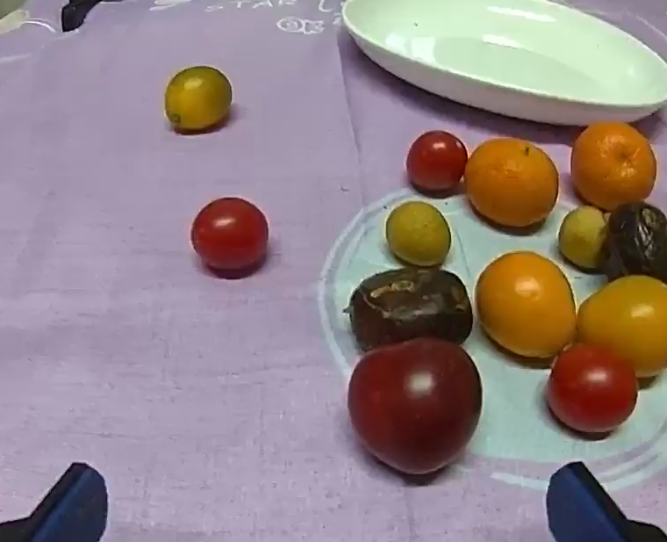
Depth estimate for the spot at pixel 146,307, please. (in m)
0.201m
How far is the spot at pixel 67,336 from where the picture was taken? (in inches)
7.5in
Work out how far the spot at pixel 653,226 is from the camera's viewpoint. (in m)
0.188m
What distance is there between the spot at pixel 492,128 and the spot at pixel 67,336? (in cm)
25.2cm
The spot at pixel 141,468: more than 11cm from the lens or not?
Yes
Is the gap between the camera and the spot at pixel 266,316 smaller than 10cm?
No
